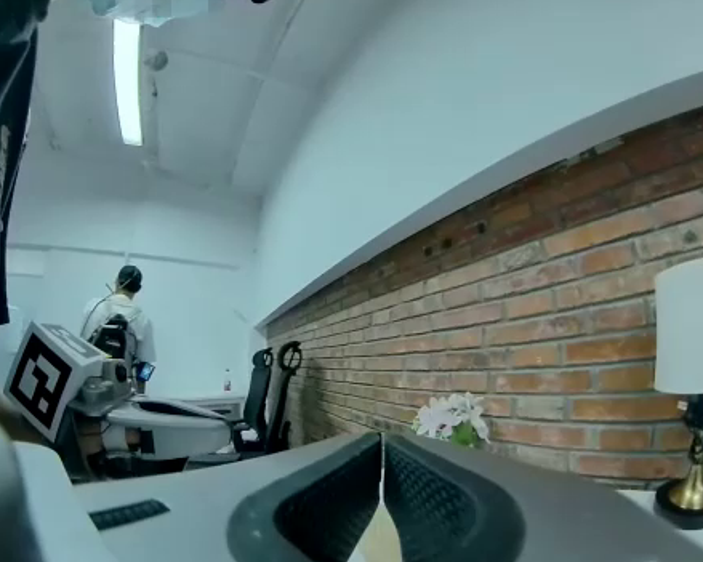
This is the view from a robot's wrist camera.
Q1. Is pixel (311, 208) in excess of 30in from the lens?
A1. yes

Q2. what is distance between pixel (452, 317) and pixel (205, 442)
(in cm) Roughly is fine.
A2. 64cm

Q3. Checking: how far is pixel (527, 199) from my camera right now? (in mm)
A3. 499mm

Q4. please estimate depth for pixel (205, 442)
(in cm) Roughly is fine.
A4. 15cm

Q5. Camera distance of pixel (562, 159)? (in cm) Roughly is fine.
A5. 39cm

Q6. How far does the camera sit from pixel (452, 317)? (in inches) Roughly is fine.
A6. 25in

